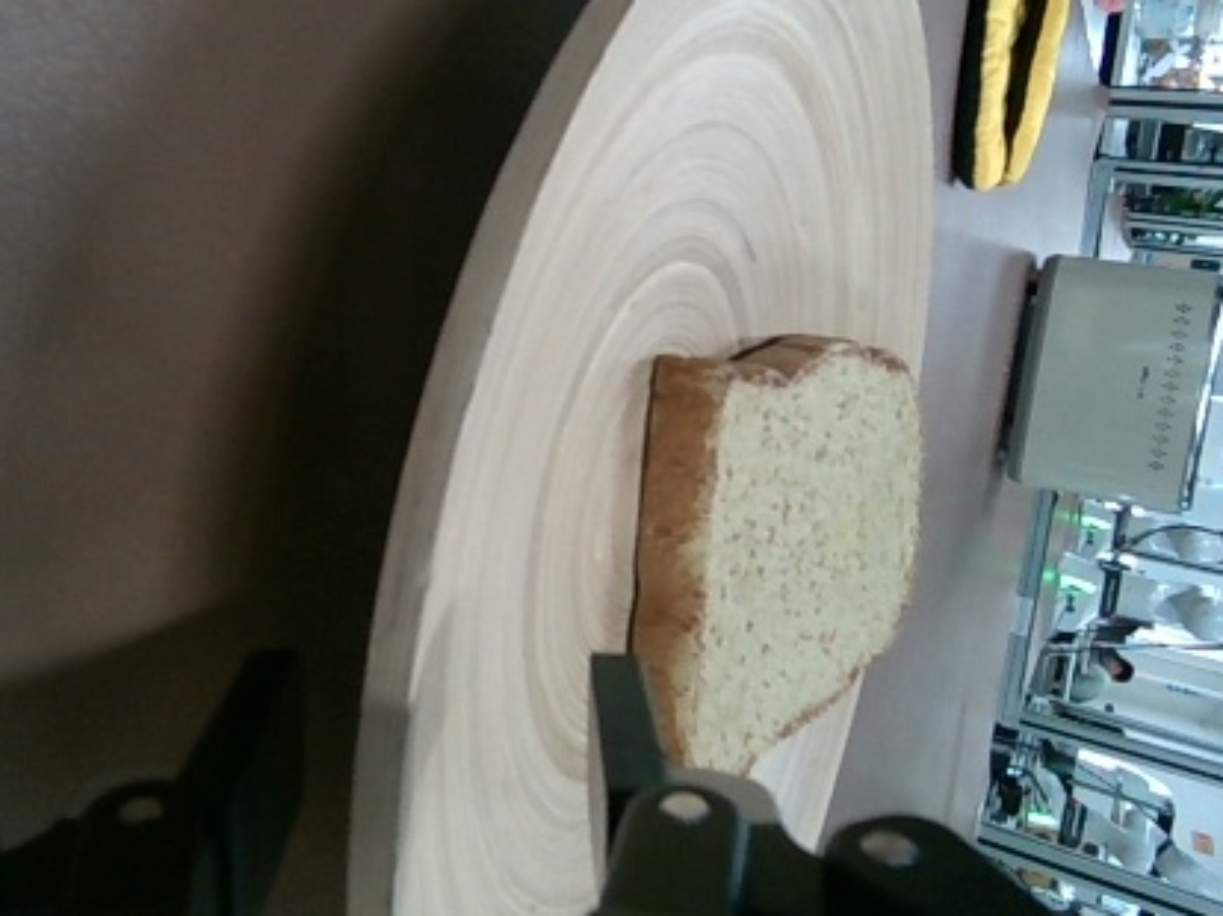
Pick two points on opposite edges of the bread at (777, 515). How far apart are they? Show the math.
Real span ≈ 11.4 cm
Edge pixels: (760, 757), (791, 338)
Apparent span = √((791 - 760)² + (757 - 338)²) = 420 px
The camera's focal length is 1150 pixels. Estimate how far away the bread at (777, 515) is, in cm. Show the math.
Distance from the camera = focal length × real span / apparent span = 1150 × 11.4 / 420 = 31.2 cm
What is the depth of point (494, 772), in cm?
21.9
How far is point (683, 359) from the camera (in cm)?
27.6
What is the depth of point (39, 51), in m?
0.132
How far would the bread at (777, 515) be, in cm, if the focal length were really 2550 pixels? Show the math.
Distance from the camera = focal length × real span / apparent span = 2550 × 11.4 / 420 = 69.2 cm
